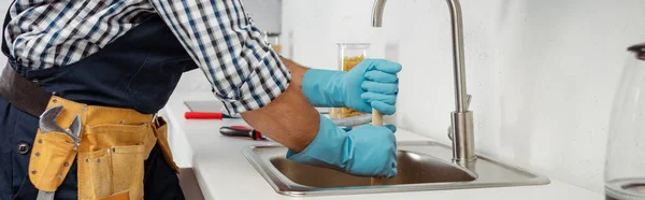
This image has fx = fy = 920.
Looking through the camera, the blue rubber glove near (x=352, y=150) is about 1.61 m away.
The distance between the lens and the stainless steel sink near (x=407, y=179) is 1.83 m.
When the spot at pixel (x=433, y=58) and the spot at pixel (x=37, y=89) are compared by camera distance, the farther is the spot at pixel (x=433, y=58).
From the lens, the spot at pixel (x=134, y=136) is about 1.60 m away.
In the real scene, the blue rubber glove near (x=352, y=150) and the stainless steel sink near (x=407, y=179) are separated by 0.26 m, point to point.
